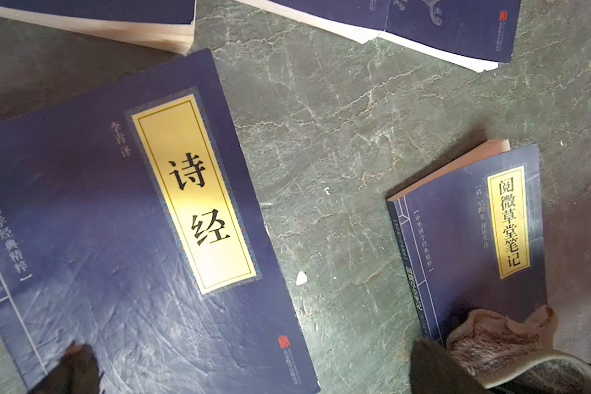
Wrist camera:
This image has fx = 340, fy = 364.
Question: Because of the book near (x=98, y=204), which side of the frame is the risky lane, left or right?
Answer: left

Question: With respect to the book, does a rightward slide of the gripper in the camera image move it away from it or toward it?
Answer: away from it

